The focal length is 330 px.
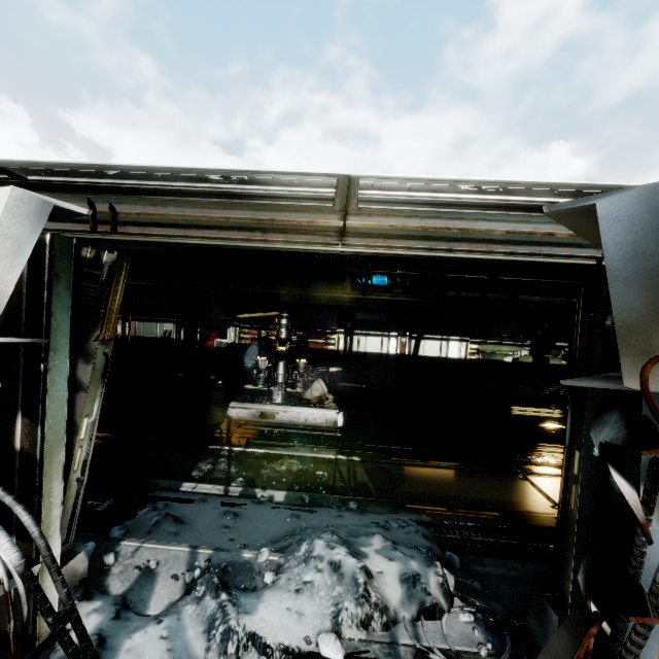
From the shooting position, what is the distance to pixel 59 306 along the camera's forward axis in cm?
216

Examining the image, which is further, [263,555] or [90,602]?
[263,555]

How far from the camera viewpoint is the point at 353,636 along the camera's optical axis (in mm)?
2371

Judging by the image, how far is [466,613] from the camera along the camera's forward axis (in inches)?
102

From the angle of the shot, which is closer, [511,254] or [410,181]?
[511,254]

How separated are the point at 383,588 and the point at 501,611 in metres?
0.98

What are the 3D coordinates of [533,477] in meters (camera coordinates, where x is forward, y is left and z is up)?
(6.27, -3.89, -2.81)

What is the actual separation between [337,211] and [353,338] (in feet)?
25.9

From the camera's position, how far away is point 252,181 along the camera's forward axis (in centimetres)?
466

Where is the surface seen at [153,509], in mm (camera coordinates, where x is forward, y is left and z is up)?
(4332, 2308, -2362)

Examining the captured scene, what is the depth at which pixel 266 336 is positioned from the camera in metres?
8.94

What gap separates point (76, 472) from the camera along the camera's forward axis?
94.7 inches

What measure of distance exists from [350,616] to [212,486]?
334 centimetres

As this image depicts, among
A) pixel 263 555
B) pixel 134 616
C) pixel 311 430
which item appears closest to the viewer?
pixel 134 616

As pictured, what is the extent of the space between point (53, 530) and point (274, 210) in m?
2.71

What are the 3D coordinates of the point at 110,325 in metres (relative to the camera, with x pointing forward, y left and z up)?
(2.39, 1.59, 0.03)

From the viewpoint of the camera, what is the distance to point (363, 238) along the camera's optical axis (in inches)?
89.5

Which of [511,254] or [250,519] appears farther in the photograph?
[250,519]

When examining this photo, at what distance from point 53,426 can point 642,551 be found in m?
3.25

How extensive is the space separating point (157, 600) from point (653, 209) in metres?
3.73

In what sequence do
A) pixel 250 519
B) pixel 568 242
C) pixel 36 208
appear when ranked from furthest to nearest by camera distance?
pixel 250 519 > pixel 568 242 > pixel 36 208

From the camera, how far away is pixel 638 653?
1.30 metres

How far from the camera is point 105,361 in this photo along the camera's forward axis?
239cm
